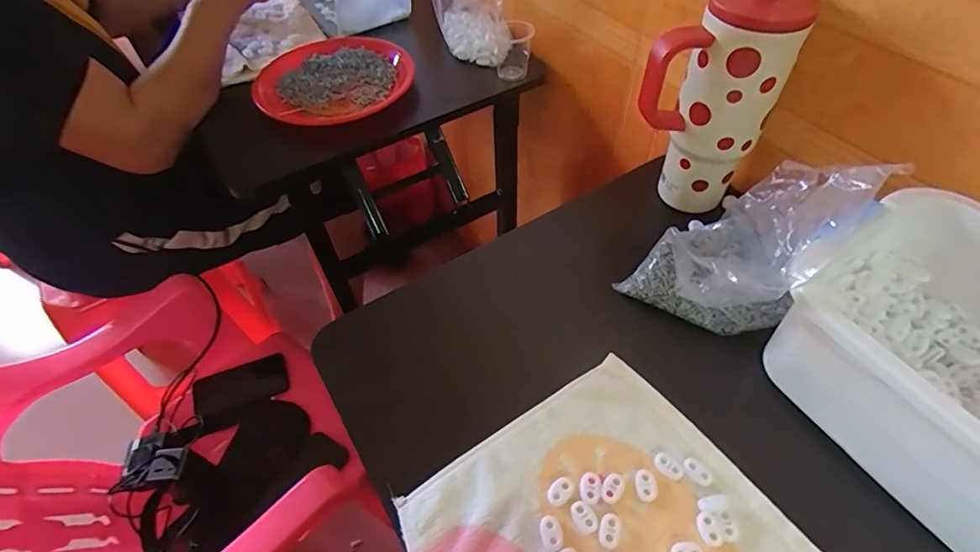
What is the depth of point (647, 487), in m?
0.357
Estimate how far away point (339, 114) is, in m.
0.710
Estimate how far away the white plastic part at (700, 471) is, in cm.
36.7
